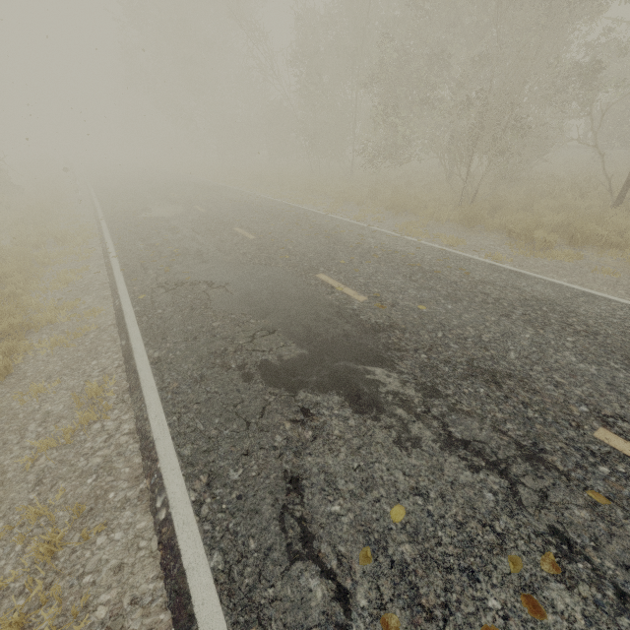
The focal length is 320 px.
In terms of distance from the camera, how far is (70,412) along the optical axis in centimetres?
406

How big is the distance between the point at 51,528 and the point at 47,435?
1.39m

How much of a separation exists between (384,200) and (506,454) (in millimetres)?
12706

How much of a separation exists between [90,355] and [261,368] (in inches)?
120

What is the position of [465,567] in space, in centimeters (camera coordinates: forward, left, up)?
(224, -107, -180)

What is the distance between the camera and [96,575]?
2.52m

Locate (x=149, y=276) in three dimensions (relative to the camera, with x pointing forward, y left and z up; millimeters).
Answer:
(7434, 3914, 918)

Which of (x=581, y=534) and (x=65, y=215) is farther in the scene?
(x=65, y=215)

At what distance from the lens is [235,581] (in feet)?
7.55

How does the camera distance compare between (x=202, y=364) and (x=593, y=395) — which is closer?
(x=593, y=395)

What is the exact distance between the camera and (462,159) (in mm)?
11516

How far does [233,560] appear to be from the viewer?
7.92 feet

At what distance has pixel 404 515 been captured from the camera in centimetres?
255

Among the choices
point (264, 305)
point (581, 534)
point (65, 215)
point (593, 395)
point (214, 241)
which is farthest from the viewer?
point (65, 215)

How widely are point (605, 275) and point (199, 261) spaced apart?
9.20m

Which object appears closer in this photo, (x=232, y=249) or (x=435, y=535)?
(x=435, y=535)

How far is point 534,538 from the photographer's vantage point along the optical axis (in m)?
2.35

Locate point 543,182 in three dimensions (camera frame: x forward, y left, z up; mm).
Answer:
(13789, -10019, 5796)

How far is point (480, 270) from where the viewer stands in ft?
22.1

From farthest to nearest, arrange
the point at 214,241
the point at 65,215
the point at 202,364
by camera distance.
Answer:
the point at 65,215 > the point at 214,241 > the point at 202,364

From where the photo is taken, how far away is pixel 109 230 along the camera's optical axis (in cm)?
1150

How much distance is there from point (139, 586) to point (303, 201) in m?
14.9
